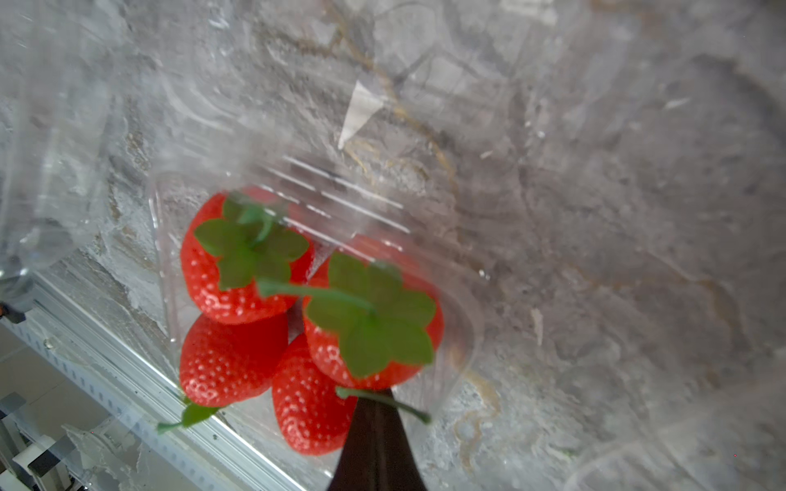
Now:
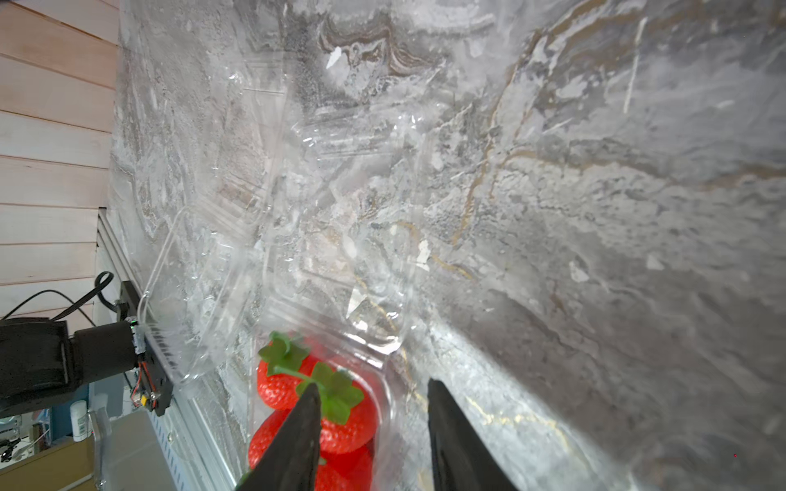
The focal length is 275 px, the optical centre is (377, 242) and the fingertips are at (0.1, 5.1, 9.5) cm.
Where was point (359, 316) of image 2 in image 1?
[370, 145]
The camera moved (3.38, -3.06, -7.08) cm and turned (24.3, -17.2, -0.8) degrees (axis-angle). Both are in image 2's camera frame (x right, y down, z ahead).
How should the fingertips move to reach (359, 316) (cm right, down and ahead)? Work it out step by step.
Match in image 1: (370, 145)
Lens distortion: small
Corrected for the turn = (370, 145) rotated by (-24.3, 17.2, 0.8) degrees = (454, 265)
Parallax in x = 454 − 359 = 95 px
Pixels from centre = 454 − 377 = 77 px
Depth = (focal length × move right − pixels from centre × move ahead) / parallax = (275 × 3.38 − 77 × (-7.08)) / 95 = (929.5 − (-545.16)) / 95 = 1474.66 / 95 = 15.5 cm
Right of the camera ≈ -1.0 cm
Down from the camera ≈ 4.0 cm
Offset = (right, down, depth) − fingertips = (-1.0, 4.0, 15.5) − (0.1, 5.1, 9.5) = (-1.1, -1.1, 6.0) cm
Would the fingertips close on that exact spot? no
